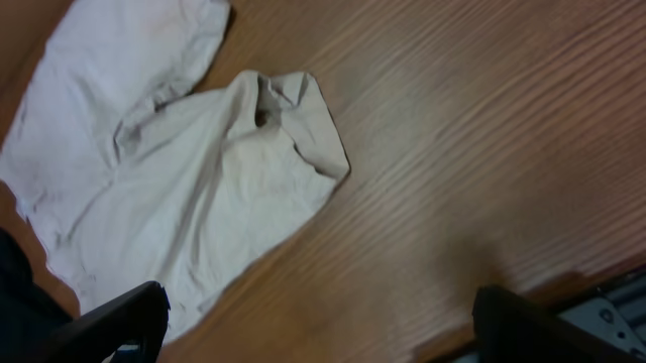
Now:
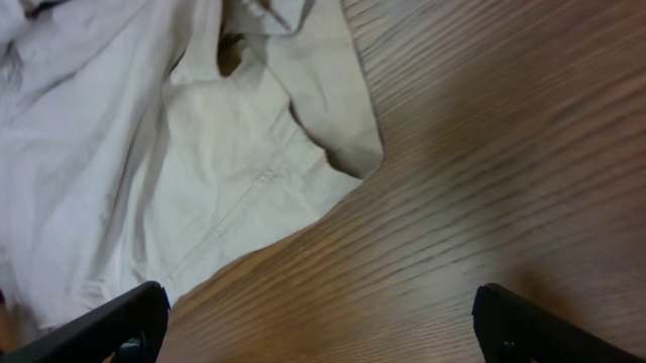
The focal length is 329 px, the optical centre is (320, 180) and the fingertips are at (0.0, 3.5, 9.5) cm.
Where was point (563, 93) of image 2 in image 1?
[438, 122]
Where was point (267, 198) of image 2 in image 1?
[282, 204]
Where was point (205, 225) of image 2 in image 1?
[240, 232]
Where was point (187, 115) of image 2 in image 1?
[233, 159]
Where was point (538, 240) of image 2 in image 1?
[449, 212]
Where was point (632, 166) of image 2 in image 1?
[485, 157]
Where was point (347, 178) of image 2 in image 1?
[327, 180]
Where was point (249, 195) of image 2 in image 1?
[270, 204]
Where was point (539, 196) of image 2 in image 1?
[442, 182]
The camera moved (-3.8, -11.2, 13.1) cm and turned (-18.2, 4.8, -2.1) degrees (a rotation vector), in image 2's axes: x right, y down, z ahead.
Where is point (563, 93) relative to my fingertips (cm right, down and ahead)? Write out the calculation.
Same point in image 1: (438, 122)
Lens distortion: small
Corrected for the turn = (438, 122) rotated by (18.2, -4.8, 2.1) degrees = (423, 12)
Shift in x = 423 − 563 = -140 px
Pixels from centre = 423 − 320 = 103 px
Depth = (focal length × move right − pixels from centre × move ahead) ÷ shift = (329 × (-3.8) − 103 × 13.1) ÷ (-140) = (-1250.2 − 1349.3) ÷ (-140) = -2599.5 ÷ (-140) = 18.6 cm
Right of the camera ≈ 14.0 cm
Down from the camera ≈ -5.0 cm
From the fingertips = (right, down, depth) − fingertips = (14.0, -5.0, 18.6) − (0.0, 3.5, 9.5) = (14.0, -8.5, 9.1) cm
Is that point where the fingertips would close? no
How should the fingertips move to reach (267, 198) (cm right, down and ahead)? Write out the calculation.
Same point in image 1: (282, 204)
Lens distortion: small
Corrected for the turn = (282, 204) rotated by (18.2, -4.8, 2.1) degrees = (253, 95)
Shift in y = 95 − 198 = -103 px
Pixels from centre = 95 − 180 = -85 px
Depth = (focal length × move down − pixels from centre × move ahead) ÷ shift = (329 × (-11.2) − (-85) × 13.1) ÷ (-103) = (-3684.8 − (-1113.5)) ÷ (-103) = -2571.3 ÷ (-103) = 25.0 cm
Right of the camera = (x − centre x) × depth ÷ focal length = (267 − 320) × 25.0 ÷ 329 = -4.0 cm
Down from the camera = (y − centre y) × depth ÷ focal length = (198 − 180) × 25.0 ÷ 329 = 1.4 cm
From the fingertips = (right, down, depth) − fingertips = (-4.0, 1.4, 25.0) − (0.0, 3.5, 9.5) = (-4.0, -2.1, 15.5) cm
Is that point where the fingertips would close? no
